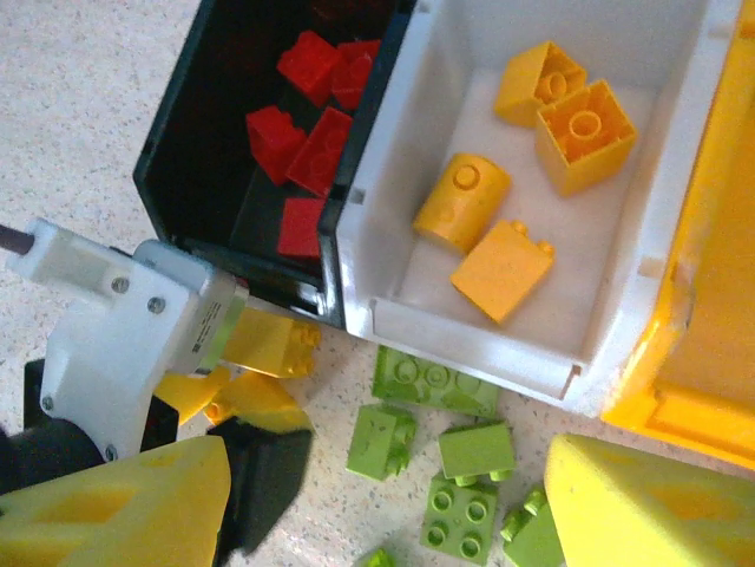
**Question:** Break down the path from the hand to the black bin at column 190, row 142 into its three gripper-frame parts.
[A] 0.11m left / 0.03m down / 0.19m forward
[B] 0.11m right / 0.03m up / 0.19m forward
[C] 0.11m right / 0.03m down / 0.19m forward
[D] 0.11m left / 0.03m up / 0.19m forward
**Answer:** D

**Question:** the depth at the white bin at column 389, row 201?
[A] 0.31m
[B] 0.21m
**Answer:** B

**Question:** Tell me the sideways distance I'd have to cover to line up with the yellow bin at column 708, row 297.
[A] 0.15m right
[B] 0.15m left
**Answer:** A

**Question:** Let me know the depth of the yellow bin at column 708, row 297.
[A] 0.45m
[B] 0.05m
[C] 0.10m
[D] 0.21m
**Answer:** D

